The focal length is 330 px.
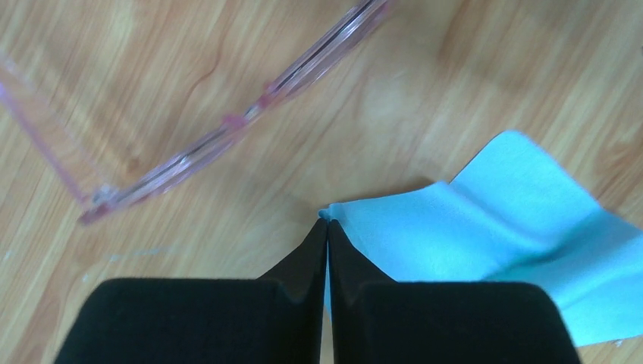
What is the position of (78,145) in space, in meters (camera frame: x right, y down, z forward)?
(-0.118, -0.019, 0.154)

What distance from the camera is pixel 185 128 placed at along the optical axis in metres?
0.151

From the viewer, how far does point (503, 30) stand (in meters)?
0.139

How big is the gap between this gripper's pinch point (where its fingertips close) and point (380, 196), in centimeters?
2.8

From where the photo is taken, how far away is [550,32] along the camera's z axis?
0.138 metres

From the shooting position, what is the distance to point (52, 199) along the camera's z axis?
0.158 meters

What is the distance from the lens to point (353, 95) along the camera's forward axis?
0.145 metres

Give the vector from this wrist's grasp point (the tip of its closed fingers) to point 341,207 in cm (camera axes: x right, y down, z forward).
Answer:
(0.7, -0.8, 0.3)

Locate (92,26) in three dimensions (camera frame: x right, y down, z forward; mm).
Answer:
(-106, -72, 146)

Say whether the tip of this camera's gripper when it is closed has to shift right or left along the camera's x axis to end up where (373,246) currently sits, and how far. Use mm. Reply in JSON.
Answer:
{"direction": "right", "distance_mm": 22}

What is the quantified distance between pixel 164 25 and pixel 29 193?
10.6cm

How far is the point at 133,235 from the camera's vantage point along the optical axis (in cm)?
15.9

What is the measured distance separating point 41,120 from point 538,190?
233 millimetres

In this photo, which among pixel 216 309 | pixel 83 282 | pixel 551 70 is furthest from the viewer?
pixel 83 282

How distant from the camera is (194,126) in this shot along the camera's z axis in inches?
5.92

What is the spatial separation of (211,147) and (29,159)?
9.0 centimetres

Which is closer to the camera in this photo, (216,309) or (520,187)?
(216,309)

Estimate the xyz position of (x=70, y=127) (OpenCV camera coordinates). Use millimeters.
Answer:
(-122, -27, 153)

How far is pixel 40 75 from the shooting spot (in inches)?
5.92

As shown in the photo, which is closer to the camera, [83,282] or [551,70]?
[551,70]

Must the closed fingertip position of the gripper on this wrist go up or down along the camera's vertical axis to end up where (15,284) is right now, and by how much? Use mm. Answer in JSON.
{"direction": "down", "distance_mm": 32}

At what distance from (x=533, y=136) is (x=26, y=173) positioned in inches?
9.39

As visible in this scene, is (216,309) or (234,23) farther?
(234,23)

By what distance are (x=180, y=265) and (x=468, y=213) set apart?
13.9 centimetres

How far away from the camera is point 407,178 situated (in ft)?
0.489

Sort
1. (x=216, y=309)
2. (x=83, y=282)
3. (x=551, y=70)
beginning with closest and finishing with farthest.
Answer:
(x=216, y=309), (x=551, y=70), (x=83, y=282)

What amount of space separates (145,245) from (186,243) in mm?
21
